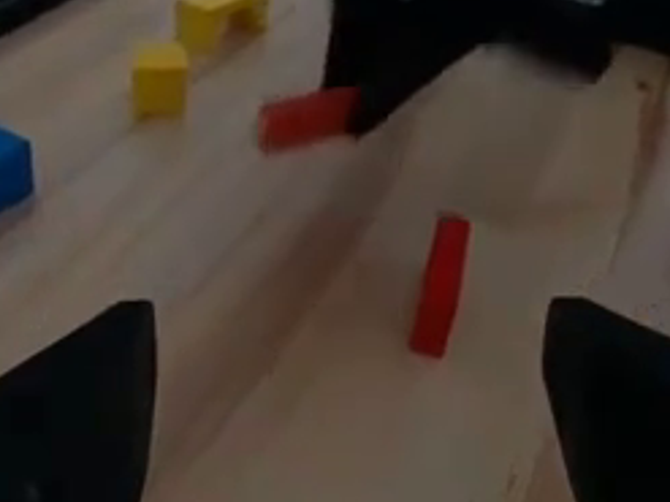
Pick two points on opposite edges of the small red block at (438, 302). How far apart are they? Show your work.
Actual span ~ 6.3 cm
Edge pixels: (428, 353), (455, 217)
Apparent span = sqrt((455 - 428)**2 + (353 - 217)**2) = 139 px
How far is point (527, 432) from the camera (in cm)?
34.1
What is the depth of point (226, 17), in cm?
57.1
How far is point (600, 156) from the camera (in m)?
0.510
